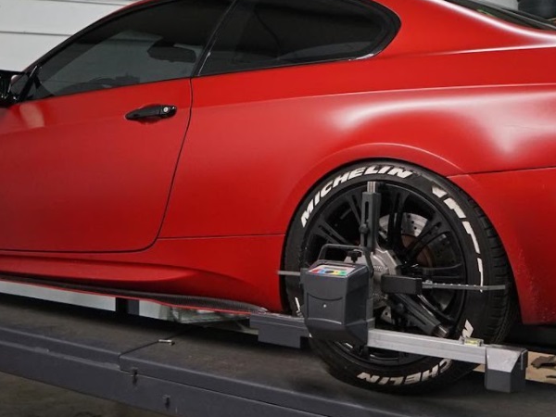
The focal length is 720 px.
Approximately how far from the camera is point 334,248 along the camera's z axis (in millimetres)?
1754

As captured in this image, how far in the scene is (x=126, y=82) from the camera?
2.36 m

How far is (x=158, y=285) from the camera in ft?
7.11

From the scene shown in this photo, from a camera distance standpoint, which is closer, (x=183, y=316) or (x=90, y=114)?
(x=90, y=114)

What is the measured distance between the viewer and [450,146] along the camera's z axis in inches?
62.2

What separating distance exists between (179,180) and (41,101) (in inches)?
31.6

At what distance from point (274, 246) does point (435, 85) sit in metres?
0.58

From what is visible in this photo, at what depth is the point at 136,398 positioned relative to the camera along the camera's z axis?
77.6 inches

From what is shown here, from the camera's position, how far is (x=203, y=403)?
184 cm

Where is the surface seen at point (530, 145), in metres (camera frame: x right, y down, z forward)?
(0.53, -0.13, 1.49)

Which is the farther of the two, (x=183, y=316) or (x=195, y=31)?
(x=183, y=316)

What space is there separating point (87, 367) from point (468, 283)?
1.11 m

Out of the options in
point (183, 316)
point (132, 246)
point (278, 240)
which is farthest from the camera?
point (183, 316)

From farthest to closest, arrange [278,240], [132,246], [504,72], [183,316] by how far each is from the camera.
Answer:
[183,316]
[132,246]
[278,240]
[504,72]

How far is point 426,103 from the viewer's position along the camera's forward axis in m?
1.63

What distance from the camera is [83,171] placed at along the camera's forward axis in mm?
2321

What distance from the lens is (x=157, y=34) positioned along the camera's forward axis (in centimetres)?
242

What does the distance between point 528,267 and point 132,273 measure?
1210 mm

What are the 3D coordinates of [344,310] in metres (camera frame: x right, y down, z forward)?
(0.14, 0.21, 1.50)

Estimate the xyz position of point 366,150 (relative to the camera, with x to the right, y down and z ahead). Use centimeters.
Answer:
(21, -14, 169)

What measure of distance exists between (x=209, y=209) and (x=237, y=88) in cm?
34

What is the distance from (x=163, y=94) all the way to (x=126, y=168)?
25cm

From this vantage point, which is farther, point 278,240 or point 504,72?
point 278,240
